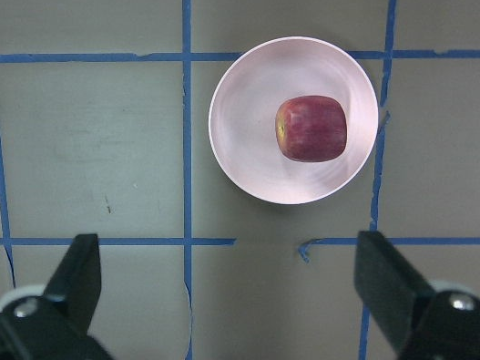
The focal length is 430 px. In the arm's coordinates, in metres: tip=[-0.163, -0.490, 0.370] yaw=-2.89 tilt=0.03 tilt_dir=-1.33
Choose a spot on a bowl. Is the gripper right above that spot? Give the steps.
Bowl: pixel (289, 67)
Going straight down, the gripper lands at: (212, 122)
Gap right in the image ≈ 0.091 m
Gap up in the image ≈ 0.061 m
Image right, in the arm's axes = (cos(yaw), sin(yaw)) = (cos(-2.89), sin(-2.89)) = (-0.969, -0.249)
Image up, in the arm's axes = (-sin(yaw), cos(yaw)) = (0.249, -0.969)
Move = gap right × image right + gap up × image up = 0.091 × (-0.969, -0.249) + 0.061 × (0.249, -0.969) = (-0.073, -0.082) m
New position = tip + move = (-0.163, -0.490) + (-0.073, -0.082) = (-0.236, -0.572) m
Length of the move = √((-0.073)² + (-0.082)²) = 0.110 m
Lined up (within 0.02 m)? 0.110 ≥ 0.02, so no
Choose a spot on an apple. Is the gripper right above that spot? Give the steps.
Apple: pixel (311, 122)
Going straight down, the gripper lands at: (212, 122)
Gap right in the image ≈ 0.103 m
Gap up in the image ≈ 0.006 m
Image right, in the arm's axes = (cos(yaw), sin(yaw)) = (cos(-2.89), sin(-2.89)) = (-0.969, -0.249)
Image up, in the arm's axes = (-sin(yaw), cos(yaw)) = (0.249, -0.969)
Move = gap right × image right + gap up × image up = 0.103 × (-0.969, -0.249) + 0.006 × (0.249, -0.969) = (-0.098, -0.031) m
New position = tip + move = (-0.163, -0.490) + (-0.098, -0.031) = (-0.261, -0.521) m
Length of the move = √((-0.098)² + (-0.031)²) = 0.103 m
Lined up (within 0.02 m)? 0.103 ≥ 0.02, so no
